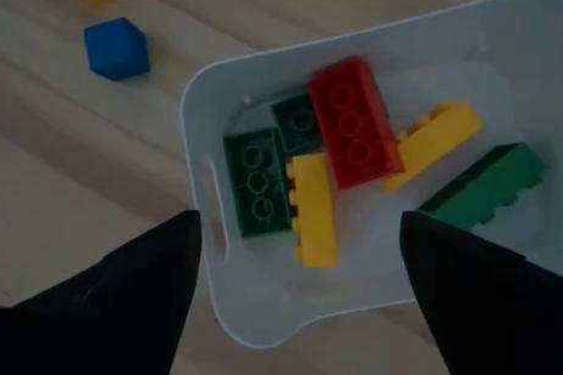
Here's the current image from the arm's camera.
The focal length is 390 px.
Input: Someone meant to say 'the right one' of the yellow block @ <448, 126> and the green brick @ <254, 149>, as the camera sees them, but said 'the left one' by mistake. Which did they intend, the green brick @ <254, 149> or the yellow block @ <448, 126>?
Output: The yellow block
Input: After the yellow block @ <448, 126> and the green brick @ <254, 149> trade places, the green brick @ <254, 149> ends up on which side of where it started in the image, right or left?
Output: Right
